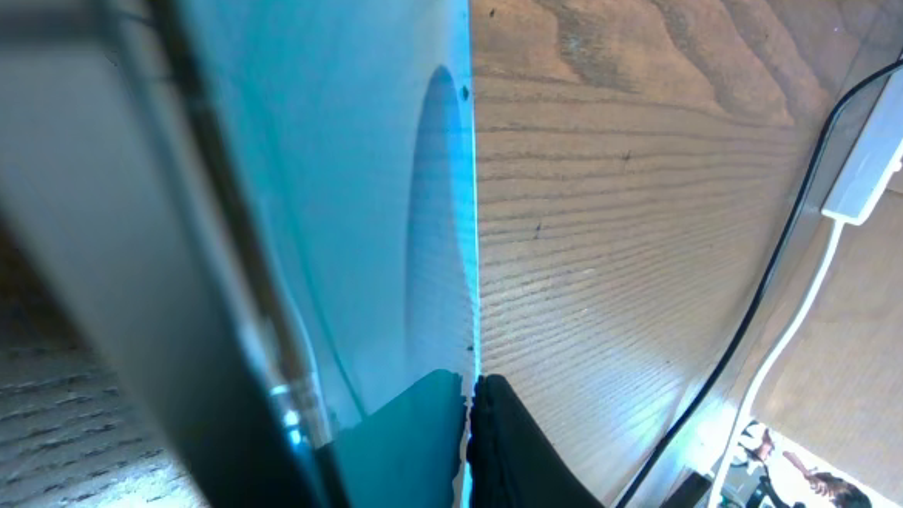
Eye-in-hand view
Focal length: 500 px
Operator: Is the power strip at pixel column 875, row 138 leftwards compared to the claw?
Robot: nope
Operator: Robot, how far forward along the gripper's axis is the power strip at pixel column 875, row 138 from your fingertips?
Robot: 11.3 inches
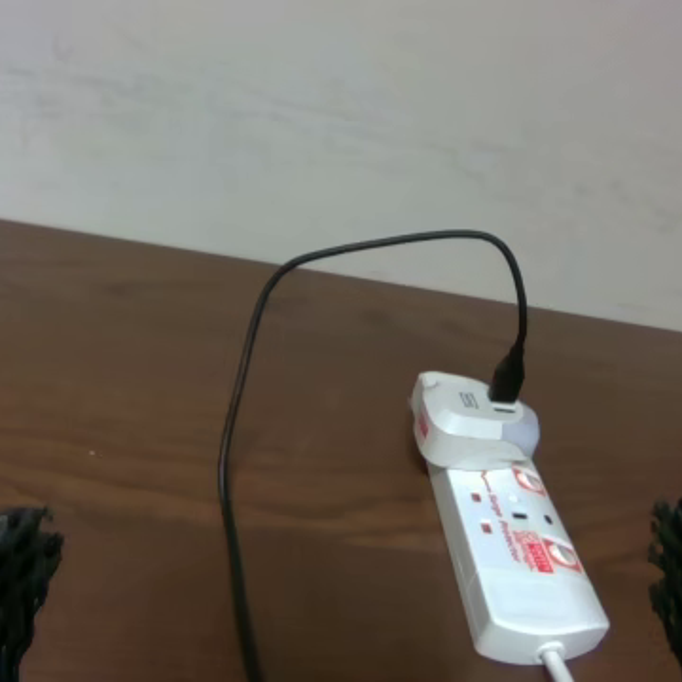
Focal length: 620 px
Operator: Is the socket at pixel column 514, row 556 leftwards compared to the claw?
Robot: nope
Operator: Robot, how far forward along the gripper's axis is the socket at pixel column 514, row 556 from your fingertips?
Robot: 6.4 inches
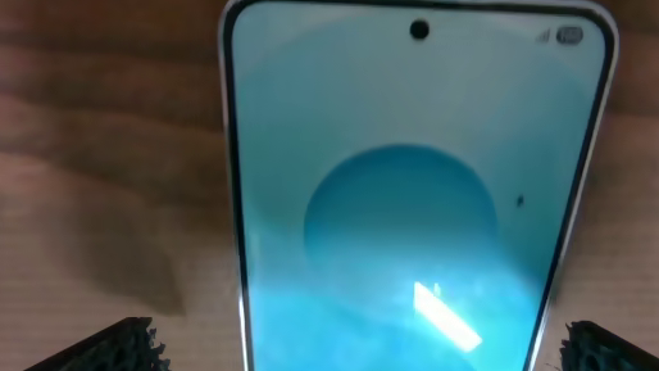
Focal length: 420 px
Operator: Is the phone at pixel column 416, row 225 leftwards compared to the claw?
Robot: nope
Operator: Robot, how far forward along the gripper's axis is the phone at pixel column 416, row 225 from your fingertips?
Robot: 0.2 inches
